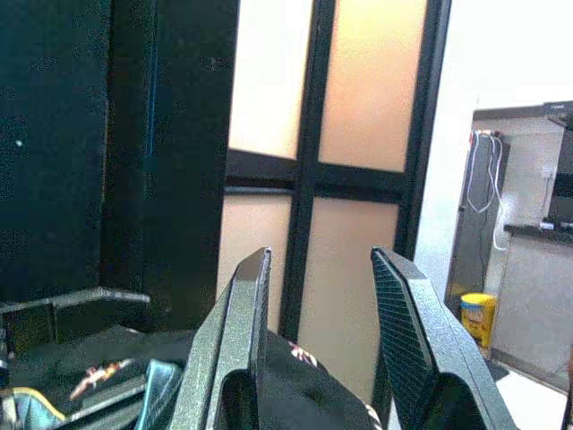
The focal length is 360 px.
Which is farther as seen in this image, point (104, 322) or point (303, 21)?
point (303, 21)

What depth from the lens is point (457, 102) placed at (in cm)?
106.6

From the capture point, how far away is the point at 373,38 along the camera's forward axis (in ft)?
3.07

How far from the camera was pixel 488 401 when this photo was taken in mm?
62

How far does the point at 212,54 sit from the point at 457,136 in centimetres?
90.6

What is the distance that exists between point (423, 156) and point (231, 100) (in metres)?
0.74

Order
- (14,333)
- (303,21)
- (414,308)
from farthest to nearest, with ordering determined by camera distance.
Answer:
(303,21) → (14,333) → (414,308)

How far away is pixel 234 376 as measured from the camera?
6.8 cm

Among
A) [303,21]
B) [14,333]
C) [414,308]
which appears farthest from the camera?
[303,21]

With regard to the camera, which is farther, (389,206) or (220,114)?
(389,206)

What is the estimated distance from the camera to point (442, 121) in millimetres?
1039

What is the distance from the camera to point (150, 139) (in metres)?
0.39

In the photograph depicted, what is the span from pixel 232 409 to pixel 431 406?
0.129 ft

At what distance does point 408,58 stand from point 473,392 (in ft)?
3.48

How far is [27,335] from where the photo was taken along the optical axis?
0.19 m

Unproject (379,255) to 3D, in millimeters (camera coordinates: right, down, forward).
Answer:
(26, 14, 103)

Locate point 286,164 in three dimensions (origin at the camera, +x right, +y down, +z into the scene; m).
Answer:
(-0.002, -0.109, 0.891)

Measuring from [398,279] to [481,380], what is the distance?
1.09 inches

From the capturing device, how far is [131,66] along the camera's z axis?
15.40 inches

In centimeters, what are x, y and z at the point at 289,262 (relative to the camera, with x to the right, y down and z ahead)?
(0.5, 14.1, 94.0)

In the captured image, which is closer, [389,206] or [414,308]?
[414,308]

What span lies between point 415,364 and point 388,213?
988mm

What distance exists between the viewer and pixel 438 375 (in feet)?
0.22
